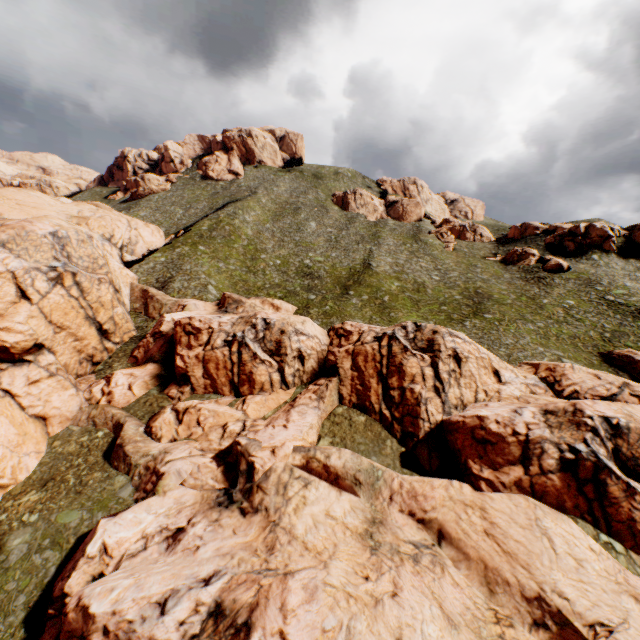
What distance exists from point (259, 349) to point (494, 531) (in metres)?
24.8

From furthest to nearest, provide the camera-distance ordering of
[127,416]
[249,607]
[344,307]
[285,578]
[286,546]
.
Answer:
[344,307], [127,416], [286,546], [285,578], [249,607]

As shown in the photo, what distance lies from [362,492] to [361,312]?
96.3 feet

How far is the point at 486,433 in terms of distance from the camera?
24.2 meters

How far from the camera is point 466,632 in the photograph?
1412cm

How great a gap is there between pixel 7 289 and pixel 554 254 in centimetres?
8258

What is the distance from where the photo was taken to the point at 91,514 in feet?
73.0

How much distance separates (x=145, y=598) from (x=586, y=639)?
1963cm

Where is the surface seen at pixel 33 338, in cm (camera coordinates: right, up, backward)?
(-2643, -171, -2952)

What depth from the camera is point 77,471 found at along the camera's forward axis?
2542 centimetres

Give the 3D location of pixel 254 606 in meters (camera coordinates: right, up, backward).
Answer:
(-2.64, -11.55, -12.90)

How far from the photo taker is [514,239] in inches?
2926

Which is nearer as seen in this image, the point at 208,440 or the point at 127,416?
the point at 208,440

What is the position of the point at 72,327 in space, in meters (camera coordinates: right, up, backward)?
(-26.10, -0.79, -33.75)

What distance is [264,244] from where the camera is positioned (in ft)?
222

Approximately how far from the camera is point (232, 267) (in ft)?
193

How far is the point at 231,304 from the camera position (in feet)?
152

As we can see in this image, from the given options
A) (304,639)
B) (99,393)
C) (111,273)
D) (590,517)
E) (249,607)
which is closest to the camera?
(304,639)

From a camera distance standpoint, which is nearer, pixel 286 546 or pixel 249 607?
pixel 249 607

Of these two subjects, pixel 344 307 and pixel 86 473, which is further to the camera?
pixel 344 307

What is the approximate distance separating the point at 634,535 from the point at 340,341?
26688 mm

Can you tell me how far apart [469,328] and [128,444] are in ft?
137

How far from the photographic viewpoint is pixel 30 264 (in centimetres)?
3108
